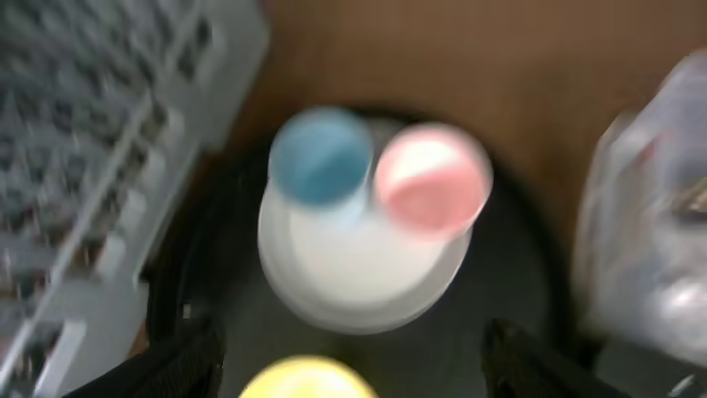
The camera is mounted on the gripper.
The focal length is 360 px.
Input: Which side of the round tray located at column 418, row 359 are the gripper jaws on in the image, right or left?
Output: left
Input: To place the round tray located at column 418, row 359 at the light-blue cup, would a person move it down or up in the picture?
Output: up
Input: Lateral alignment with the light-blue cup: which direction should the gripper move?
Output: left
